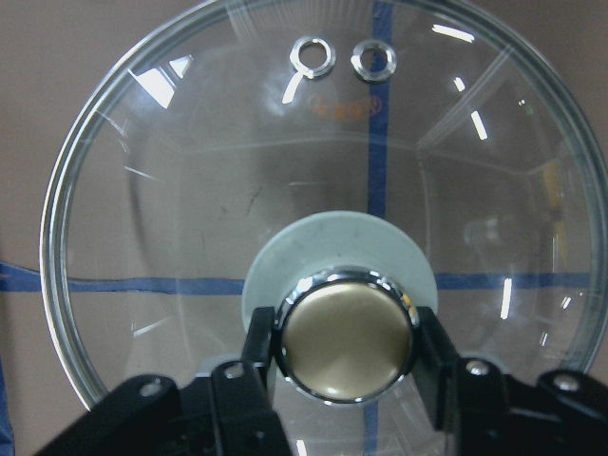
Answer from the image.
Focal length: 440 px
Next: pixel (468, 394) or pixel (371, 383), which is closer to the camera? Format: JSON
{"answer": "pixel (468, 394)"}
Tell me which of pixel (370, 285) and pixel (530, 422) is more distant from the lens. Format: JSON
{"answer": "pixel (370, 285)"}
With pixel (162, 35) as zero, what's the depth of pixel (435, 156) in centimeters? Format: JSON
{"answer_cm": 6.6}
